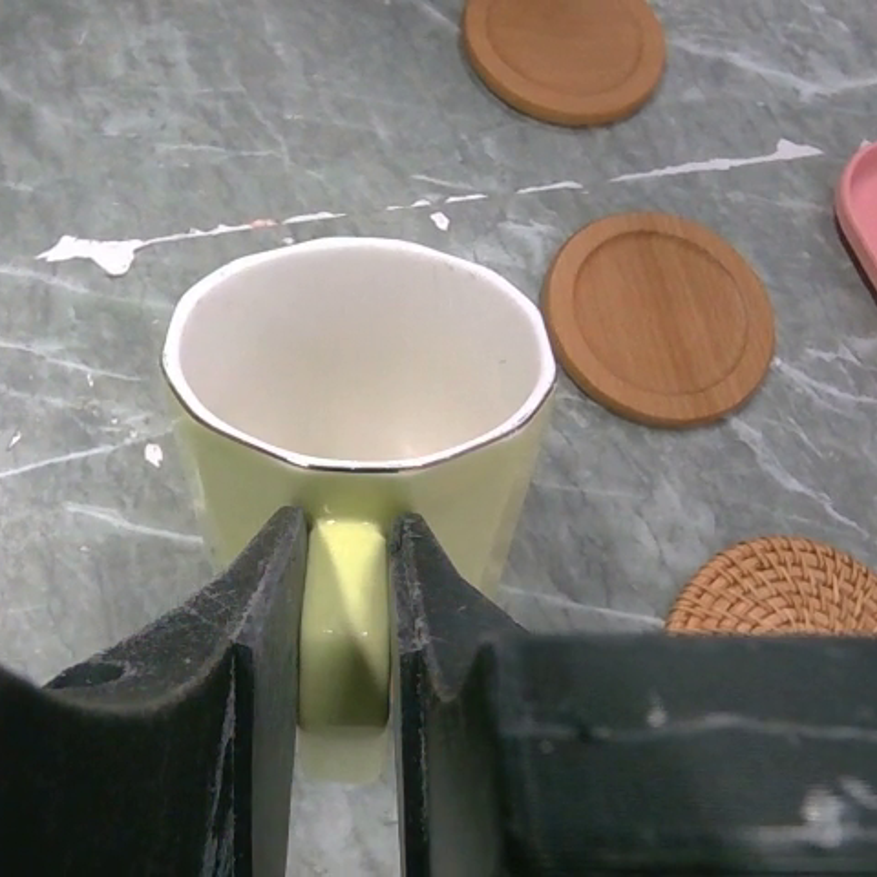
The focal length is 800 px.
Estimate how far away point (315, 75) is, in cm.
33.1
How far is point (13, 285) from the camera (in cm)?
28.6
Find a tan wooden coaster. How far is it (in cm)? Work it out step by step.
Position in the image: (565, 55)
Endpoints: (472, 63), (664, 63)
Apparent size = 664 - 472 = 192 px
Physical size: about 8.6 cm
Depth = focal length * physical size / apparent size = 800 * 8.6 / 192 = 35.8 cm
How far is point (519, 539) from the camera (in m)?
0.27
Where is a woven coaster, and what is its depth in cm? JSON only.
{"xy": [781, 585], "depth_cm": 27.0}
